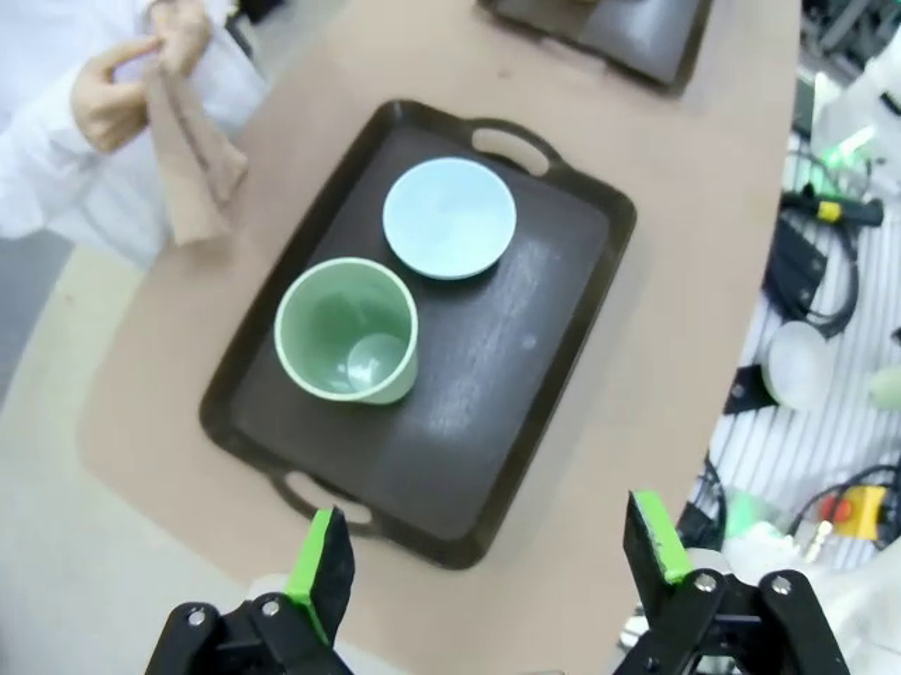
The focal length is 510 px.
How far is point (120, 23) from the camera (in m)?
0.376
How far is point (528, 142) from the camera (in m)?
0.478
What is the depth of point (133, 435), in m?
0.448
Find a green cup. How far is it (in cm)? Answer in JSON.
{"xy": [348, 333], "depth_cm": 42.4}
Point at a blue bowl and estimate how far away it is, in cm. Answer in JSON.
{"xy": [448, 217], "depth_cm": 43.3}
